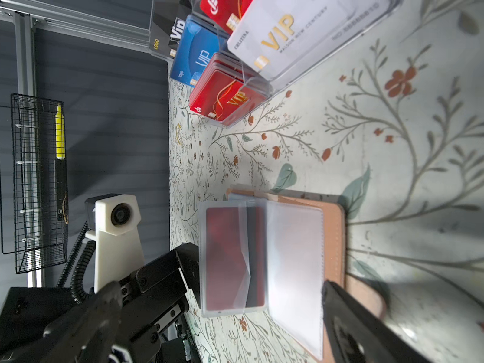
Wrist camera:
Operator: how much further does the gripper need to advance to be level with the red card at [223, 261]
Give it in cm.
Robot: 7.3 centimetres
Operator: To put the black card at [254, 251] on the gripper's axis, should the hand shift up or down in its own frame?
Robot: Down
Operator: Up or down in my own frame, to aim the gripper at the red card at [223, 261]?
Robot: Down
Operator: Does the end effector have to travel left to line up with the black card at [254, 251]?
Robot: Nope
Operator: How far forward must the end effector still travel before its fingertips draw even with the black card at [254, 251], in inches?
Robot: 3.2 inches
